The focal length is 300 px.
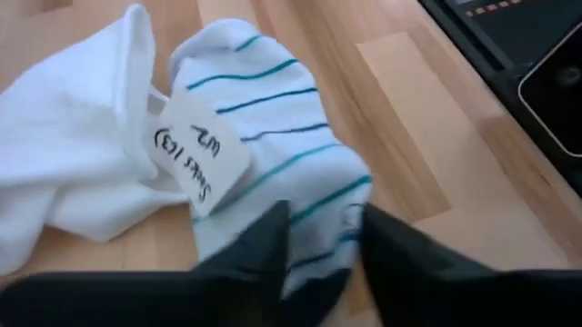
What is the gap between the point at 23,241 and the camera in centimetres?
11.8

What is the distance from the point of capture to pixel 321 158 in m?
0.10

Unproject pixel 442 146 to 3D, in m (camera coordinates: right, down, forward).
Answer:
(0.072, -0.010, 0.143)

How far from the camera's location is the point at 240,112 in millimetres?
126

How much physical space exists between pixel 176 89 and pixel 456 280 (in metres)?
0.13

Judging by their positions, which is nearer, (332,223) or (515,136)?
(332,223)

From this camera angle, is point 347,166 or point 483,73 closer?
point 347,166

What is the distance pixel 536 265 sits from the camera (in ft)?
0.38

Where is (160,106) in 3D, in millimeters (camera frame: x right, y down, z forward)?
(-61, -28, 135)

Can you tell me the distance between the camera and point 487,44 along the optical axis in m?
0.17

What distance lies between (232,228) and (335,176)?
44 millimetres

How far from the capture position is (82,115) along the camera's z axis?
118 millimetres

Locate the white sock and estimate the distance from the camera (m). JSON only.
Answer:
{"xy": [83, 154], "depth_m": 0.115}

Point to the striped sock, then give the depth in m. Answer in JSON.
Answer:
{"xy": [274, 154], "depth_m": 0.111}

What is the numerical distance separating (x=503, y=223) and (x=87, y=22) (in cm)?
28.0

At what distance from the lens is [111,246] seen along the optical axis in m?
0.13

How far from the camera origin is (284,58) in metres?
0.13

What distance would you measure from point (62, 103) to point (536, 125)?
8.24 inches
